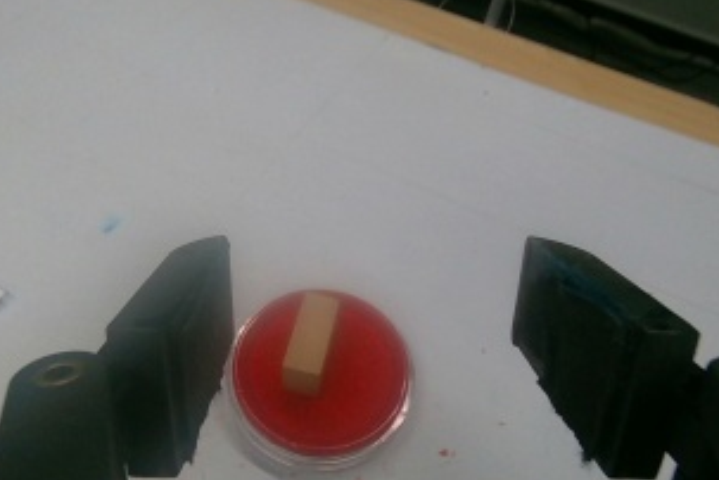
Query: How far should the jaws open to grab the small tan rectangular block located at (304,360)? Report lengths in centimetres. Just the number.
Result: 1.5
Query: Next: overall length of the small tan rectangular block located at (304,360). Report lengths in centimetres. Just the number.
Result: 3.9
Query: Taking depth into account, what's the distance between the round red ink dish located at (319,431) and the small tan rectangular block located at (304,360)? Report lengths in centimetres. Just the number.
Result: 3.0
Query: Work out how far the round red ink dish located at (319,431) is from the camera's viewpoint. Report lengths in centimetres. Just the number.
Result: 20.1
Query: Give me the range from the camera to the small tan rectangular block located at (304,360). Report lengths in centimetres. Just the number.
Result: 19.4
